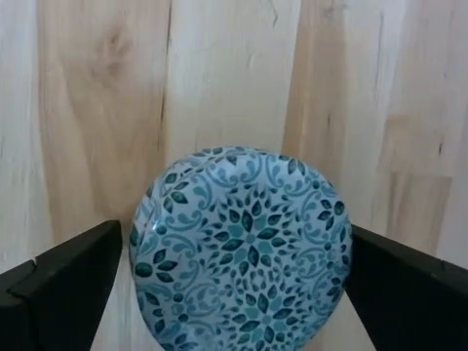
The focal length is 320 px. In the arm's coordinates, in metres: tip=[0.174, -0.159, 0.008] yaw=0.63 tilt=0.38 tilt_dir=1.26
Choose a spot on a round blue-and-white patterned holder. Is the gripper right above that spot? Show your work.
Round blue-and-white patterned holder: at (242, 255)
Spot straight below the gripper: (227, 234)
Gap right in the picture ≈ -0.008 m (measured parallel to the ground, though from here the point appears right of the landing spot)
Gap up in the picture ≈ 0.003 m
Picture right, in the arm's axes = (cos(yaw), sin(yaw)) = (cos(0.63), sin(0.63)) = (0.808, 0.589)
Picture up, in the arm's axes = (-sin(yaw), cos(yaw)) = (-0.589, 0.808)
Move = gap right × picture right + gap up × picture up = -0.008 × (0.808, 0.589) + 0.003 × (-0.589, 0.808) = (-0.008, -0.002) m
Goal = tip + move = (0.174, -0.159) + (-0.008, -0.002) = (0.166, -0.161) m
Length of the move = √((-0.008)² + (-0.002)²) = 0.008 m
Lined up (within 0.02 m)? 0.008 < 0.02, so yes
